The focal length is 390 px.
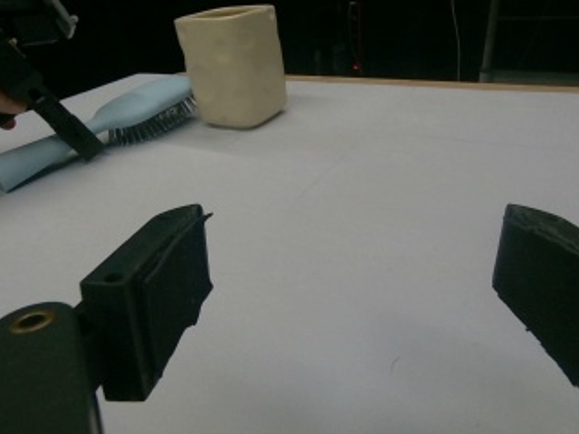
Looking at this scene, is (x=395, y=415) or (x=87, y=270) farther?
(x=87, y=270)

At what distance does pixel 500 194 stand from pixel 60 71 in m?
1.370

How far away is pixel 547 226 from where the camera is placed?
80 mm

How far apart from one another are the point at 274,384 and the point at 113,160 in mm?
308

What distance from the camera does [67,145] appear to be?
377 mm

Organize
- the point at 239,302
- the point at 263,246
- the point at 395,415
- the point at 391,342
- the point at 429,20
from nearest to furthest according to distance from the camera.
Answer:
the point at 395,415 → the point at 391,342 → the point at 239,302 → the point at 263,246 → the point at 429,20

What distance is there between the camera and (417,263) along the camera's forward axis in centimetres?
20.8

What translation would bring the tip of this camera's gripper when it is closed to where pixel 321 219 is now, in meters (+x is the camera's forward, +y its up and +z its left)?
(0.144, 0.005, -0.004)

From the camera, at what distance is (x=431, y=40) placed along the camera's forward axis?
157.0 cm

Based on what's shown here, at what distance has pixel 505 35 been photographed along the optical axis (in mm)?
1434

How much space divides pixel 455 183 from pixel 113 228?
0.242m

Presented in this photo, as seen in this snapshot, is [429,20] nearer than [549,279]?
No

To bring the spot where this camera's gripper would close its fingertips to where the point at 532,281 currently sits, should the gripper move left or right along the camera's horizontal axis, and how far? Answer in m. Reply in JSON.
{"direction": "right", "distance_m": 0.035}

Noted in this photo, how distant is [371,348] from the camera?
0.168 meters

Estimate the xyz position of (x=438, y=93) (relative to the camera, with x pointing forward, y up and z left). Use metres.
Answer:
(0.444, 0.144, -0.174)

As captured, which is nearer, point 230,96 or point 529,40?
point 230,96

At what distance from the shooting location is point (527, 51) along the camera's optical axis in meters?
1.425

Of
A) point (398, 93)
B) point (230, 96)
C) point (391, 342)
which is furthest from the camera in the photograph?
point (398, 93)

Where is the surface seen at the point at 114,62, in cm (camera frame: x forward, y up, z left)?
(138.9, 53.0, 59.4)

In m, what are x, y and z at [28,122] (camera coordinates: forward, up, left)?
(0.543, 0.125, 0.343)

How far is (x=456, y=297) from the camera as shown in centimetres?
18.4

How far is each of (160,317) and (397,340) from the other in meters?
0.124

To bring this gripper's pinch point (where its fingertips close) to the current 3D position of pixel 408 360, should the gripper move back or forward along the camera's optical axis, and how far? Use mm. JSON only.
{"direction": "forward", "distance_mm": 49}

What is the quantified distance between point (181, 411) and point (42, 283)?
137 millimetres

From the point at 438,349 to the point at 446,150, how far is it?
200 mm

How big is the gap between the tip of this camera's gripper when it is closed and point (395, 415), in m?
0.076

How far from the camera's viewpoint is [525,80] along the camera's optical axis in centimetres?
147.7
